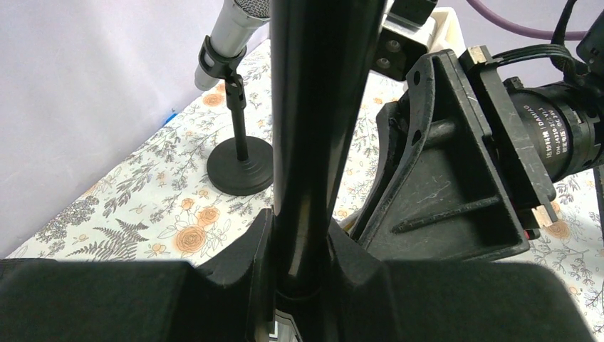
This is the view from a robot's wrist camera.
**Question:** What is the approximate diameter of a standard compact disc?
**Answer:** A standard compact disc is approximately 12 centimetres in diameter.

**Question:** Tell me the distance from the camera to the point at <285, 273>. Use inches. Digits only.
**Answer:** 4.5

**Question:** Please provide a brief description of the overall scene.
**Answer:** A silver microphone on a black stand rests on a surface covered with a floral pattern, with a plain pale backdrop behind it. Dark gripper parts occupy the foreground, and a black mechanical bracket with a lens-like cylinder is visible on the right.

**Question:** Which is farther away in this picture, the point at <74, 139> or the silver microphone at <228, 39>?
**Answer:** point at <74, 139>

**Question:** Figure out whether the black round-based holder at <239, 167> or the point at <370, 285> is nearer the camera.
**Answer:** point at <370, 285>

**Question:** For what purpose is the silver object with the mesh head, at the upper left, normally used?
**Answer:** Capturing sound

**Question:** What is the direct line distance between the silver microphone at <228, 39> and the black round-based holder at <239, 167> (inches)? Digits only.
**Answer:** 8.4

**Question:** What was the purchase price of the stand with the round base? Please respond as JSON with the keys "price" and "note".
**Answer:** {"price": null, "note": "The purchase price cannot be determined from the photo."}

